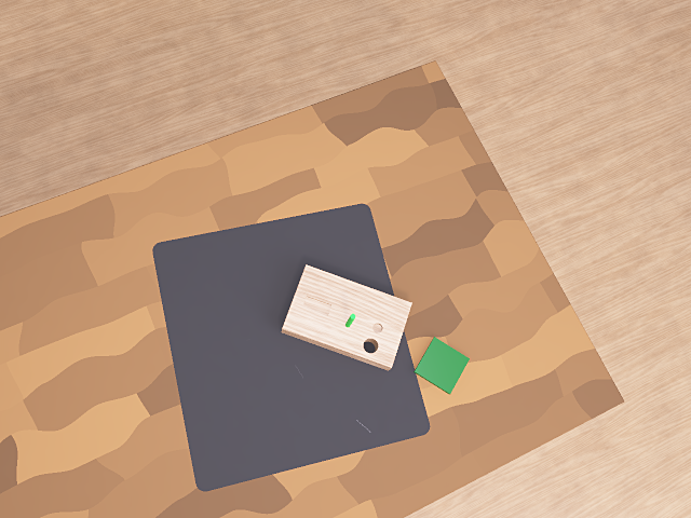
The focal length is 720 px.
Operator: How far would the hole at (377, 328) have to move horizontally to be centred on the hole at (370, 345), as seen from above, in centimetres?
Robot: 2.4 centimetres
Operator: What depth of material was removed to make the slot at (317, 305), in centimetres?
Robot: 0.3 centimetres
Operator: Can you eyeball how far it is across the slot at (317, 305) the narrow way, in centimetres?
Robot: 1.5 centimetres
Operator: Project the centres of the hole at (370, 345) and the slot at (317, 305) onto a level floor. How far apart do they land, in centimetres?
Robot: 8.2 centimetres
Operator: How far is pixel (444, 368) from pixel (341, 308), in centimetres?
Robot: 15.1 centimetres
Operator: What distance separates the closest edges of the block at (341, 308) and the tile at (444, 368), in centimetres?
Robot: 3.1 centimetres
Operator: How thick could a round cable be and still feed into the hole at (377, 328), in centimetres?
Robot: 1.3 centimetres
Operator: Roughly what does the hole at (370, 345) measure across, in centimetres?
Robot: 1.9 centimetres
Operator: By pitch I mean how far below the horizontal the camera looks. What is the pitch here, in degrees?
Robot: 71 degrees
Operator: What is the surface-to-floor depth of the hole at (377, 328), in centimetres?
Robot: 0.6 centimetres
